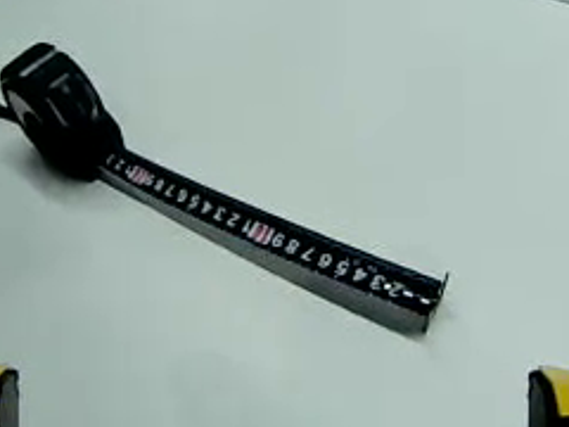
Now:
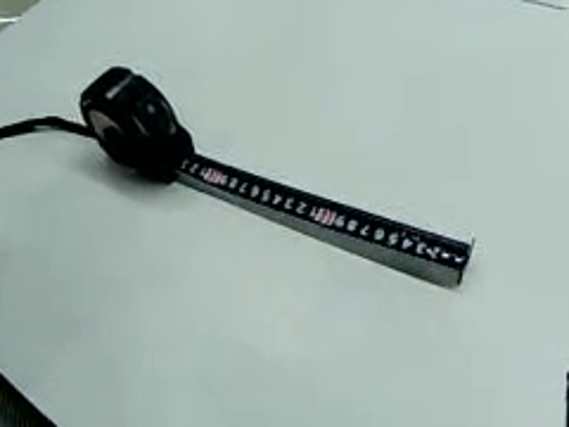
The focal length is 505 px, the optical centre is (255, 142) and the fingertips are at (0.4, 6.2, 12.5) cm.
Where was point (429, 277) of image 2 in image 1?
[387, 322]
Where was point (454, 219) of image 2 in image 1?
[427, 246]
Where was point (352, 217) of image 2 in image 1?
[293, 235]
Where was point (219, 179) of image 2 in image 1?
[144, 179]
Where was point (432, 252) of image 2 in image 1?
[392, 289]
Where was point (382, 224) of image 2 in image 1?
[331, 247]
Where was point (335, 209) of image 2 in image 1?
[273, 225]
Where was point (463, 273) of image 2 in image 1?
[431, 319]
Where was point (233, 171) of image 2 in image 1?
[160, 171]
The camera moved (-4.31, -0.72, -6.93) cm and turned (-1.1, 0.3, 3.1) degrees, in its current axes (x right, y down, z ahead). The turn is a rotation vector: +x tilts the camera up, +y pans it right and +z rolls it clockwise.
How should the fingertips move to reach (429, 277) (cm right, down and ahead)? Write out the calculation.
Same point in image 1: (387, 322)
Lens distortion: too large to triangulate
Depth ~ 30.2 cm
Right of the camera ~ 11.1 cm
Down from the camera ~ 8.7 cm
From the fingertips = (right, down, depth) - fingertips = (11.1, 8.7, 30.2) - (0.4, 6.2, 12.5) = (10.7, 2.5, 17.7) cm
Would the fingertips close on that exact spot? no
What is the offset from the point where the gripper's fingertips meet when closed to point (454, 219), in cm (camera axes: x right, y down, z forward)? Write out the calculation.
Same point in image 1: (427, 246)
Lens distortion: too large to triangulate
Depth ~ 33.3 cm
Right of the camera ~ 13.9 cm
Down from the camera ~ 5.4 cm
From the fingertips = (right, down, depth) - fingertips = (13.9, 5.4, 33.3) - (0.4, 6.2, 12.5) = (13.5, -0.8, 20.8) cm
Would the fingertips close on that exact spot? no
